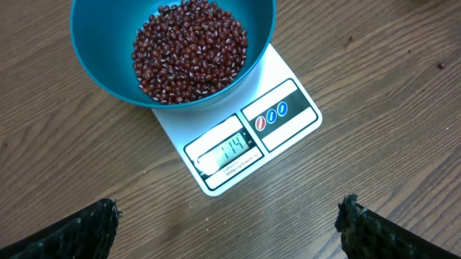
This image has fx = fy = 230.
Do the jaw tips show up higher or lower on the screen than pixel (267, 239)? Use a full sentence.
In the image, the jaw tips appear higher than pixel (267, 239).
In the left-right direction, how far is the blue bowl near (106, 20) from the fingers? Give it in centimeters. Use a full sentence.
Taken left-right from the claw, the blue bowl near (106, 20) is located 11.8 centimeters left.
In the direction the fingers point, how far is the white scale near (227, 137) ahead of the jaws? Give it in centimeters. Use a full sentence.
The remaining forward travel before the fingers are even with the white scale near (227, 137) is 15.0 centimeters.
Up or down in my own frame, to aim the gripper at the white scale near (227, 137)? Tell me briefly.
It's down in the gripper's frame.
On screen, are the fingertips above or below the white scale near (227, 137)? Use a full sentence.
In the frame, the fingertips are below the white scale near (227, 137).
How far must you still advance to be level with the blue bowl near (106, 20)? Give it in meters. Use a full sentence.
Only counting the approach direction, the blue bowl near (106, 20) is forward of the fingertip plane by 0.171 meters.
